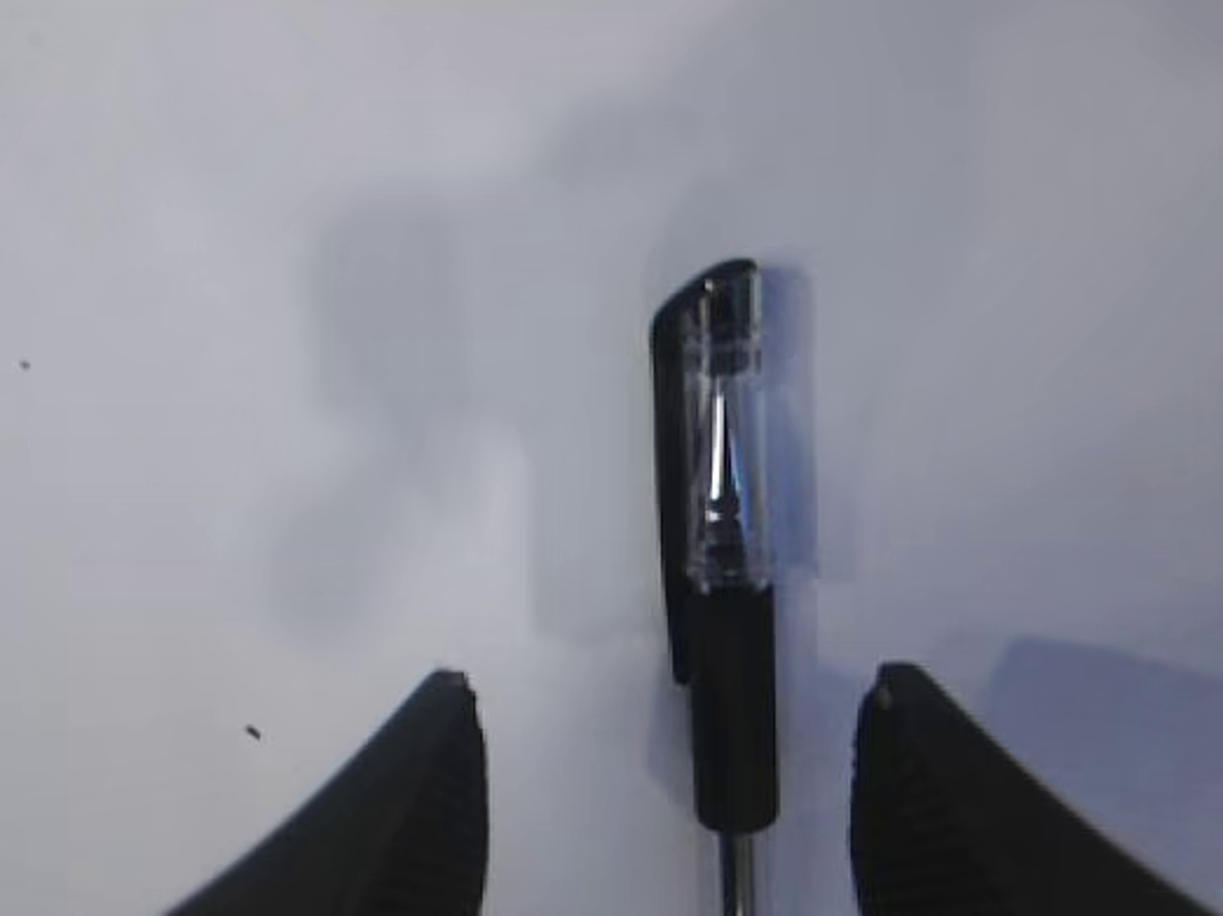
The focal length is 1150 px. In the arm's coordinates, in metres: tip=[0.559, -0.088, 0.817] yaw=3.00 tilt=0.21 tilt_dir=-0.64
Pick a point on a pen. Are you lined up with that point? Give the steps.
Pen: at (722, 551)
Where the gripper would land: (679, 641)
Offset right in the image: about 0.005 m
Offset up in the image: about 0.011 m
Image right, in the arm's axes = (cos(yaw), sin(yaw)) = (cos(3.00), sin(3.00)) = (-0.990, 0.141)
Image up, in the arm's axes = (-sin(yaw), cos(yaw)) = (-0.141, -0.990)
Move = offset right * image right + offset up * image up = 0.005 * (-0.990, 0.141) + 0.011 * (-0.141, -0.990) = (-0.007, -0.010) m
New position = tip + move = (0.559, -0.088) + (-0.007, -0.010) = (0.552, -0.098) m
Distance to move = sqrt((-0.007)^2 + (-0.010)^2) = 0.012 m
Lined up (within 0.02 m)? 0.012 < 0.02, so yes
